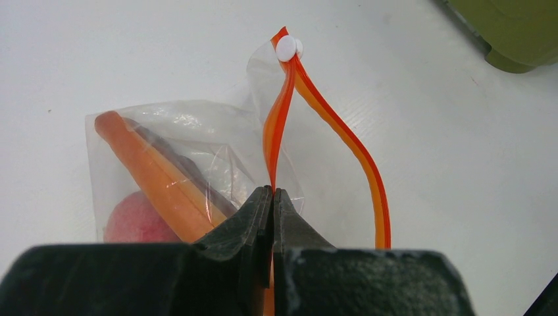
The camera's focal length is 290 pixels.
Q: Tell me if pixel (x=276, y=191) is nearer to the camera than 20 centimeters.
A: Yes.
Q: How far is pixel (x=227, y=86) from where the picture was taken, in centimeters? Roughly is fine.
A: 33 centimeters.
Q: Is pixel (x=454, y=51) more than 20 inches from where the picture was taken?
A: No.
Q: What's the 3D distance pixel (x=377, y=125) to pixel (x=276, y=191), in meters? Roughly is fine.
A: 0.23 meters.
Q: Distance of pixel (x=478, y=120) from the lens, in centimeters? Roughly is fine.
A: 35 centimeters.
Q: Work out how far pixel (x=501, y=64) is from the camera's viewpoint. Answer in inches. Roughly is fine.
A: 14 inches.
